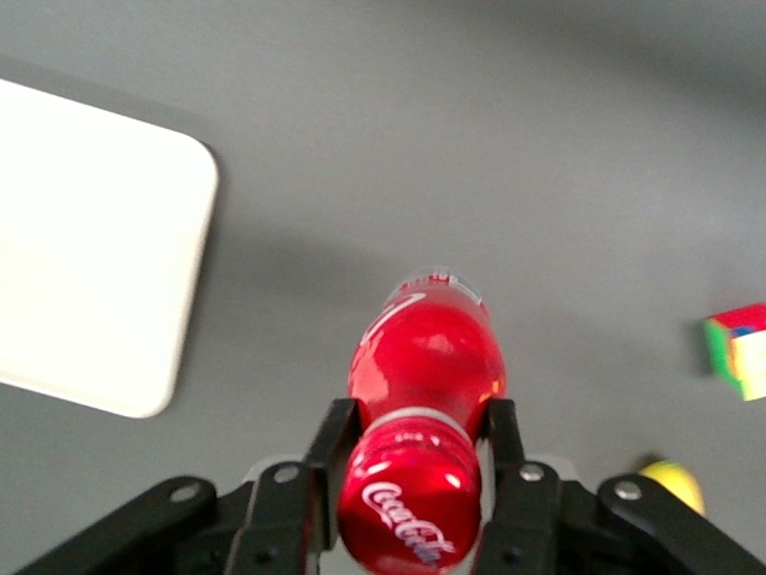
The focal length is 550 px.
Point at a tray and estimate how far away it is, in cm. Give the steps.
Pixel: (91, 268)
Edge pixels: (47, 394), (108, 113)
Apparent size = √((108 − 47)² + (394 − 113)²) = 288 px
Physical size ≈ 27.0 cm
Depth = focal length × physical size / apparent size = 550 × 27.0 / 288 = 51.6 cm
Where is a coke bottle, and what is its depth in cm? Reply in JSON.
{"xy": [422, 390], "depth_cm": 14.8}
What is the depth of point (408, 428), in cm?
12.0
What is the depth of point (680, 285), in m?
0.49
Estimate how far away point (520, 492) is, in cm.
10.1
